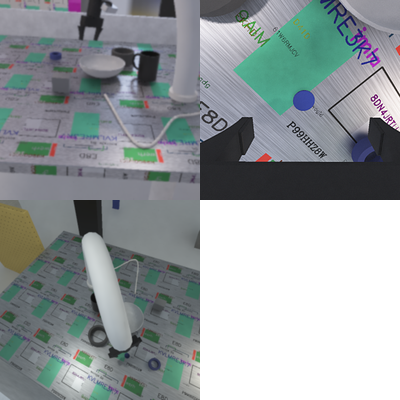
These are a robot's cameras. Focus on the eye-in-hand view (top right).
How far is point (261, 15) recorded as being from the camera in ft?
0.59

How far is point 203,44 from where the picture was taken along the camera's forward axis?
0.602ft

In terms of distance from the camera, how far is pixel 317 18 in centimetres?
18.9

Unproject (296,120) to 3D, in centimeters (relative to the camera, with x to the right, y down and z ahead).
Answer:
(-0.4, 2.5, 22.7)

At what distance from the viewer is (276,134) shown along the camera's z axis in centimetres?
23.0

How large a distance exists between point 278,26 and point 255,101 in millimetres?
81

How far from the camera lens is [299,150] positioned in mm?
243

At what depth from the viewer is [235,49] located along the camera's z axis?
189 mm

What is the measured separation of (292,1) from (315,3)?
2.1cm

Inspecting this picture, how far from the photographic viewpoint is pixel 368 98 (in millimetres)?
230

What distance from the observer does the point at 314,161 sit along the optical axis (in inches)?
9.96

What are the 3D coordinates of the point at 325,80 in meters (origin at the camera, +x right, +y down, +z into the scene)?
(0.028, -0.022, 0.213)

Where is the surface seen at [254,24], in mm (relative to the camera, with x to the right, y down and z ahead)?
(-42, -71, 183)

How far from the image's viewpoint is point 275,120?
223mm

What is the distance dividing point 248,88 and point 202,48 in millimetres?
55
